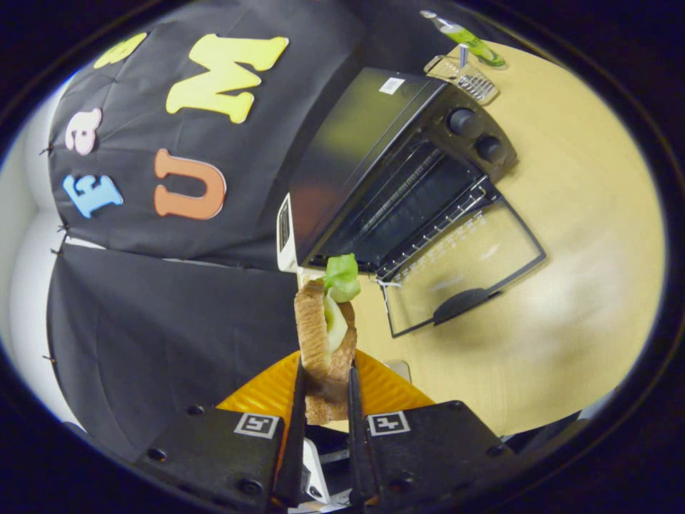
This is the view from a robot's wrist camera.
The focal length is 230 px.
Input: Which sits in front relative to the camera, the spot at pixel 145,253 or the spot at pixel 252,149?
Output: The spot at pixel 252,149
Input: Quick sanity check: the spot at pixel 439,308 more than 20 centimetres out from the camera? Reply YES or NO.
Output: YES
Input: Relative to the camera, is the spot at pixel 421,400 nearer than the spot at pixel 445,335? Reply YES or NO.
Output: YES
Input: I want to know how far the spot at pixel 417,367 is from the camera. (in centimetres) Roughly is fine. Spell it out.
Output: Thirty-three centimetres
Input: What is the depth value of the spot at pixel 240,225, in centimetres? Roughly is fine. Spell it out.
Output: Seventy-seven centimetres
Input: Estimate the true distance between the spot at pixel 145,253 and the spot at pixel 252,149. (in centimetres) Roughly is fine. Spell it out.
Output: Seventy-three centimetres
